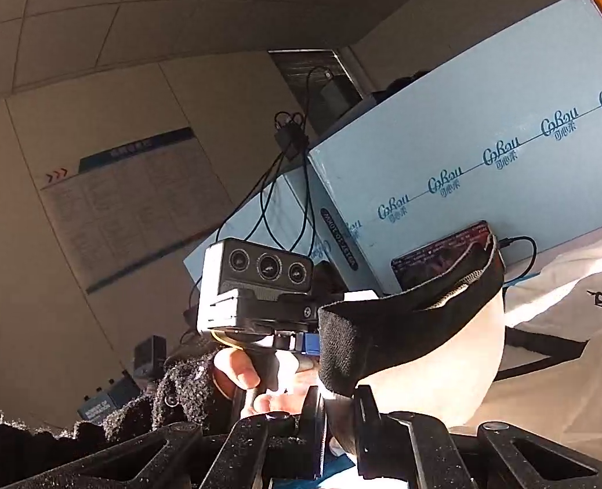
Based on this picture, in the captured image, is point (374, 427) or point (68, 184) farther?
point (68, 184)

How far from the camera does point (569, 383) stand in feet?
0.672

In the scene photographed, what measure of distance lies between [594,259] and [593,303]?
0.083 m

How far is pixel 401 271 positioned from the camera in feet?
1.993

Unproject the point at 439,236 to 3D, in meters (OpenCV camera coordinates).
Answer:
(0.189, -0.013, 0.569)

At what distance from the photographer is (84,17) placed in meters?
2.045

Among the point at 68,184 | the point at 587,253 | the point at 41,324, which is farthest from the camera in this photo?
the point at 68,184

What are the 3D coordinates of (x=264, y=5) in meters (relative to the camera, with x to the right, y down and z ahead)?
(-0.298, -1.813, 2.902)

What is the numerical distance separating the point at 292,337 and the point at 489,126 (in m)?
0.388

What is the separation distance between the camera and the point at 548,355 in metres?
0.252

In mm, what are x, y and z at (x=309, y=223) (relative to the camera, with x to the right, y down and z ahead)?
(14, -34, 705)

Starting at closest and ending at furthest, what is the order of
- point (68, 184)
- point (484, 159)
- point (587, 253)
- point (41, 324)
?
point (587, 253) → point (484, 159) → point (41, 324) → point (68, 184)

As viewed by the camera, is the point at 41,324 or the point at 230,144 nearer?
the point at 41,324

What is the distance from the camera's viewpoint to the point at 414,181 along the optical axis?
1.874ft

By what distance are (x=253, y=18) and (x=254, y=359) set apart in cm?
330.0

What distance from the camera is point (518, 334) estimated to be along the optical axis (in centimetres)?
30.8

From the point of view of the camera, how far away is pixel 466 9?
3.333 metres

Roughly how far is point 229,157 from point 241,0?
117.3 cm

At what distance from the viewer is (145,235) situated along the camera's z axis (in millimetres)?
2502

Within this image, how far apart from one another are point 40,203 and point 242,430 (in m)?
2.614

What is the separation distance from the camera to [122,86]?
2719 millimetres

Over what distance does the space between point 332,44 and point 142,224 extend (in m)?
2.713

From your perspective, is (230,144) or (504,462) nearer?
(504,462)
